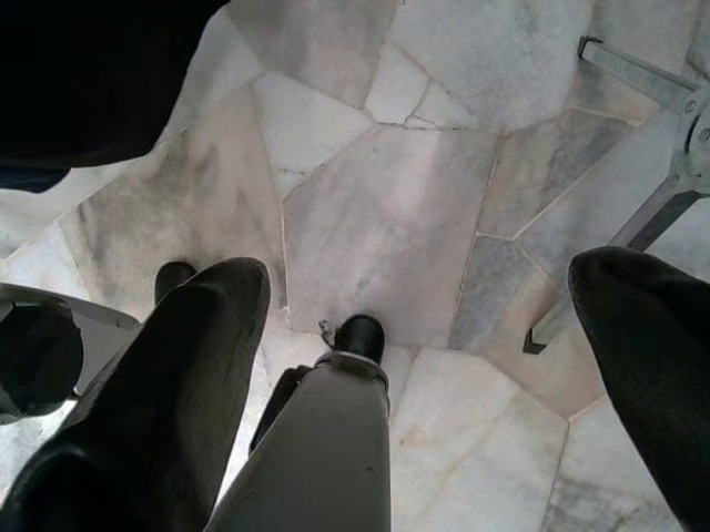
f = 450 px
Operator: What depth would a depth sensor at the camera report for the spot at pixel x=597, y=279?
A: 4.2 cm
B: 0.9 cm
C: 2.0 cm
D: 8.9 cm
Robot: D: 8.9 cm
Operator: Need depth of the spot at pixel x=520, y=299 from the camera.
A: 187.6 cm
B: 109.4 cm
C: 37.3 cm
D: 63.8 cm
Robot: D: 63.8 cm
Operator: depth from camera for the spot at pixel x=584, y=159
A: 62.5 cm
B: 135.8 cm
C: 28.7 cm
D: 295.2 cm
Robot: A: 62.5 cm
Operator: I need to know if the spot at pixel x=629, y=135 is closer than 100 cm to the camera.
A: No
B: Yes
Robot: B: Yes
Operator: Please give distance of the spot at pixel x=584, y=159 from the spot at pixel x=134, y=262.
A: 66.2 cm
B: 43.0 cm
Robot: A: 66.2 cm
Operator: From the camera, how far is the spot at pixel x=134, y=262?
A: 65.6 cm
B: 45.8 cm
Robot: A: 65.6 cm
